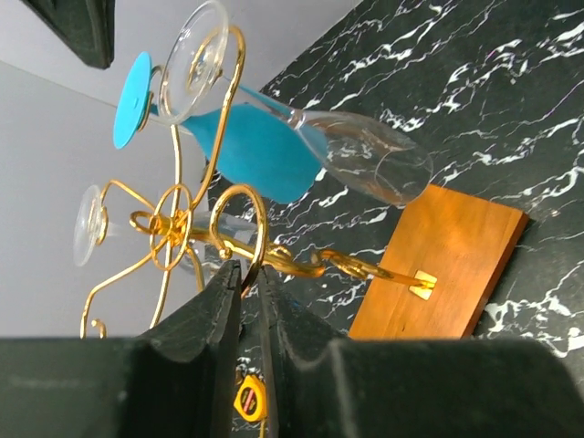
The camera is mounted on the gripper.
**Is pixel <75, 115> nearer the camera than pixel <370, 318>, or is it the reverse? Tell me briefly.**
That would be pixel <370, 318>.

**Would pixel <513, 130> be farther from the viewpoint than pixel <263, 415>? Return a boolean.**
false

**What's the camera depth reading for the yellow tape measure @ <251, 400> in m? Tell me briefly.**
Its depth is about 0.588 m.

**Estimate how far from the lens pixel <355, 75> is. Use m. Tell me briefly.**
Its depth is about 0.603 m.

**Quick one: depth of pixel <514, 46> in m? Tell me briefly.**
I'd say 0.454 m.

